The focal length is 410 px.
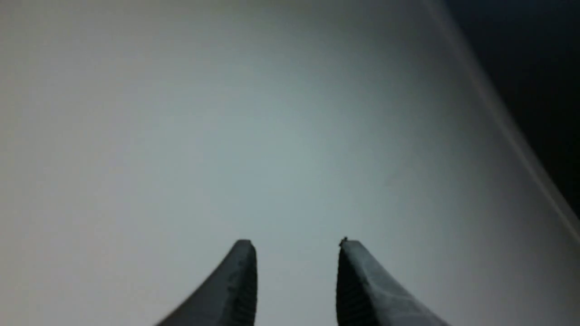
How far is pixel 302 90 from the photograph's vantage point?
1.538ft

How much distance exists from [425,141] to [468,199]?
3.45 inches

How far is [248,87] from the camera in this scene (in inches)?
17.39

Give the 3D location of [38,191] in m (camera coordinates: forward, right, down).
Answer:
(0.326, -0.201, 0.019)

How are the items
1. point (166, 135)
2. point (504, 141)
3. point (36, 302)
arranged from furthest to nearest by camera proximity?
1. point (504, 141)
2. point (166, 135)
3. point (36, 302)

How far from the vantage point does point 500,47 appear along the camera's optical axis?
23.43 inches

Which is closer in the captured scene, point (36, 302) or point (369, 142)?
point (36, 302)

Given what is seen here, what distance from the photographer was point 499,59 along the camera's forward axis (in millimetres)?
601

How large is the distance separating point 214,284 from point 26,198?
0.985 feet

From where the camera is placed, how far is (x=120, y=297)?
0.319 m

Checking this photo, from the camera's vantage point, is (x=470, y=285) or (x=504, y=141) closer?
(x=470, y=285)

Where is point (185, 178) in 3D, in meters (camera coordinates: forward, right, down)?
(0.376, -0.098, 0.010)

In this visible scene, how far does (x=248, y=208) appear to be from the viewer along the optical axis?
389mm

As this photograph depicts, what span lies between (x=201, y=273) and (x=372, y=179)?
21.5cm

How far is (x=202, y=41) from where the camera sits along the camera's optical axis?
441 mm

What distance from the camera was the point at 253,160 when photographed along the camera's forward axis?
41.0cm

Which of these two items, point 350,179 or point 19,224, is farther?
point 350,179

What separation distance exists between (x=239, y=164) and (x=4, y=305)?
215 millimetres

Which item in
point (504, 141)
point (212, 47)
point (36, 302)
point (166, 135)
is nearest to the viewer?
point (36, 302)

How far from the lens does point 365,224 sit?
43.3 centimetres

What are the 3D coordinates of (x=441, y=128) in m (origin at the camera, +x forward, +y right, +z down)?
(0.534, 0.195, -0.051)

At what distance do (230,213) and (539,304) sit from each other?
38.3 cm

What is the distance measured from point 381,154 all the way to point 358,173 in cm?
4.4
